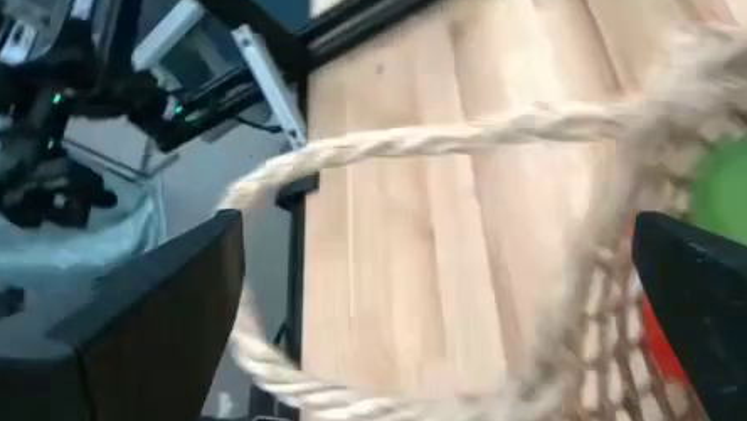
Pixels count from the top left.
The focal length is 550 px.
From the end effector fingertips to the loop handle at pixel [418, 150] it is 7.2 cm.
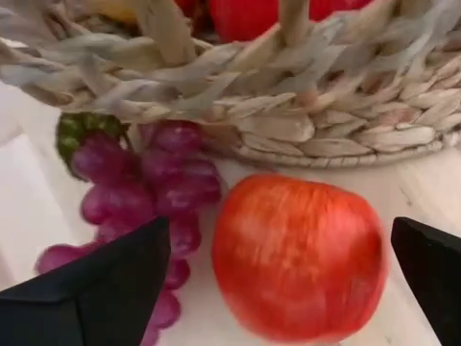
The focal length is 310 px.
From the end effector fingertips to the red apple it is 1.0 cm.
